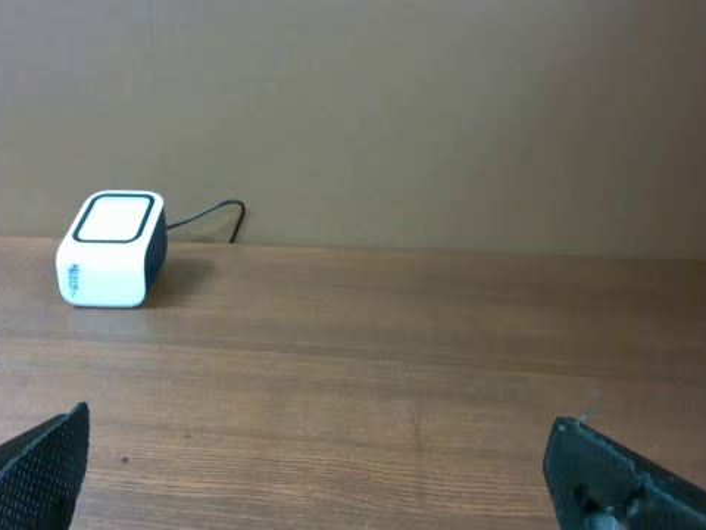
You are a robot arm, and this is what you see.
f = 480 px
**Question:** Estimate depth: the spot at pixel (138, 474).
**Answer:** 296 millimeters

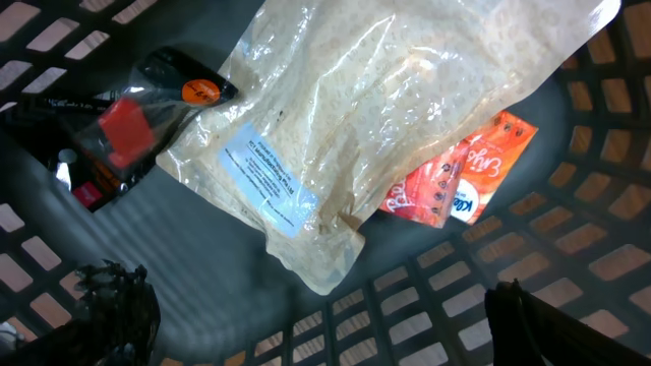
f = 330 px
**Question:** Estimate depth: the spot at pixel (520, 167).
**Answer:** 225 millimeters

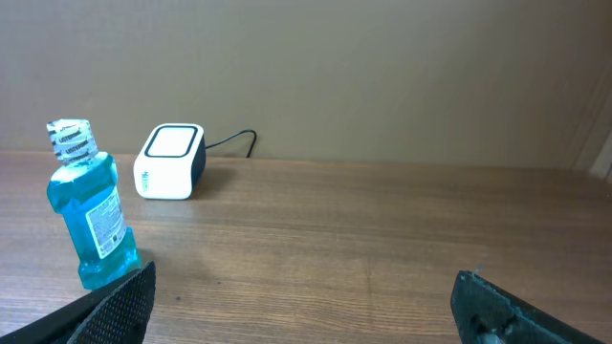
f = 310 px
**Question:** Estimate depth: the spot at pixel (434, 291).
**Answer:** 328 millimeters

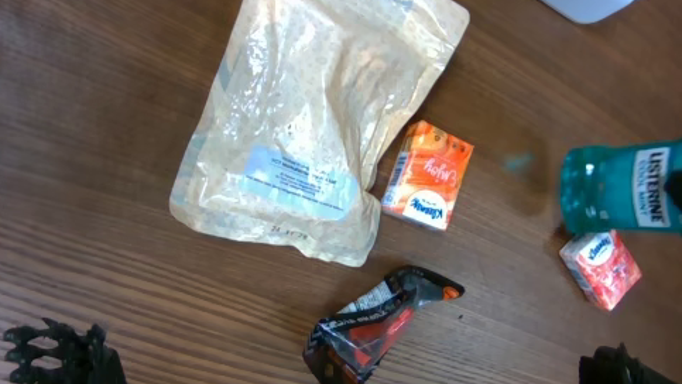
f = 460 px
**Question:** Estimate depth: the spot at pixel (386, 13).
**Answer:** 346 millimeters

